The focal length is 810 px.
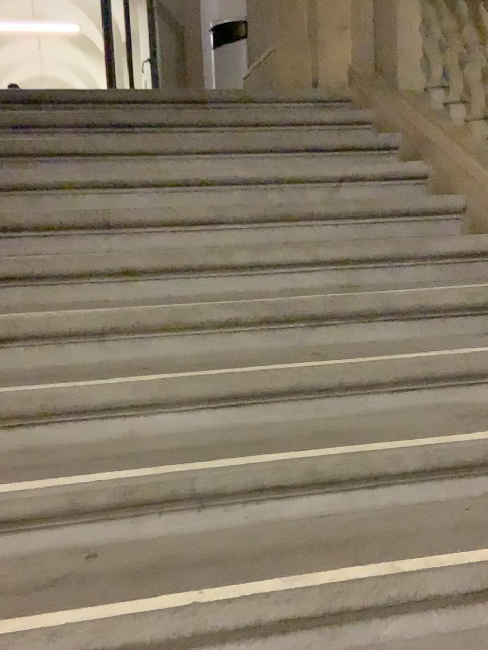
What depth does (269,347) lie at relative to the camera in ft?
7.67

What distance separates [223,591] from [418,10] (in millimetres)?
3127

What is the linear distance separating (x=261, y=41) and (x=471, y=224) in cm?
200

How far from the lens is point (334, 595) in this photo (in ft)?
5.01

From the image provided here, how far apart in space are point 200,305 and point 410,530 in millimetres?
1026

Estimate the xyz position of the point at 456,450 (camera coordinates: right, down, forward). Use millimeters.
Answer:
(512, 302, 1940)

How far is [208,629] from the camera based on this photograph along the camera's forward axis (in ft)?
4.90

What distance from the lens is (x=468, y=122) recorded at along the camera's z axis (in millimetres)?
3459

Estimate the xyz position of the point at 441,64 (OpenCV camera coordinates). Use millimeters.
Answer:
(884, -1166, 3666)

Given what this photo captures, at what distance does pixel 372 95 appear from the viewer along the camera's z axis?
405cm

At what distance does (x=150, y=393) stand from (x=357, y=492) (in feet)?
2.00

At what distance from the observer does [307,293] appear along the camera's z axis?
2616 millimetres

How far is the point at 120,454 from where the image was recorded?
1937 millimetres

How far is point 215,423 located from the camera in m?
2.04

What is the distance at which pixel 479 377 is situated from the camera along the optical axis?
7.63ft

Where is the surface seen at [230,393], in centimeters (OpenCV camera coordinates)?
(-3, 18, 214)
